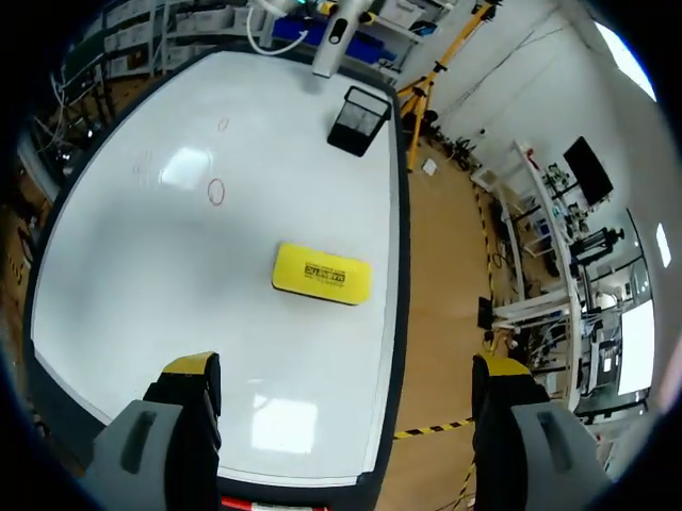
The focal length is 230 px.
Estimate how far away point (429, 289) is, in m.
1.358
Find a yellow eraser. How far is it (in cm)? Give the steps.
Pixel: (309, 272)
Opposite edges: (275, 264), (369, 285)
Span in the image = sqrt((369 - 275)**2 + (285 - 264)**2) = 96 px
Physical span ~ 10.9 cm
Distance from the camera = focal length * physical span / span in the image = 230 * 10.9 / 96 = 26.1 cm
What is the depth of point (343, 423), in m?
0.214
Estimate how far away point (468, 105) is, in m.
1.798
